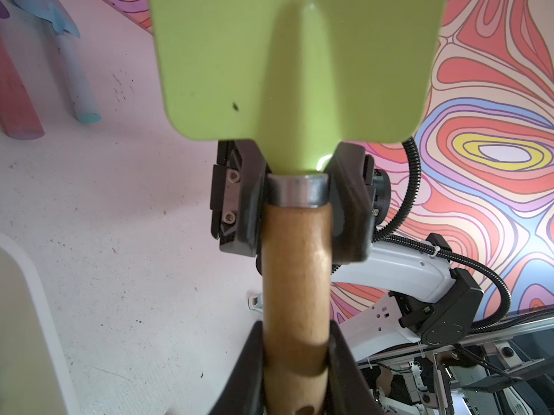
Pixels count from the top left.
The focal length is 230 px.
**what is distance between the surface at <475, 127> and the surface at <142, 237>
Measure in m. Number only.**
0.765

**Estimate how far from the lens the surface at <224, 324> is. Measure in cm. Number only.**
44.4

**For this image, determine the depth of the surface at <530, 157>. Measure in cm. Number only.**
53.7

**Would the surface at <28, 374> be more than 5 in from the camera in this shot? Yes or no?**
Yes.

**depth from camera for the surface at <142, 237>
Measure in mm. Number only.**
343

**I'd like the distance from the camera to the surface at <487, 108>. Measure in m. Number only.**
0.543

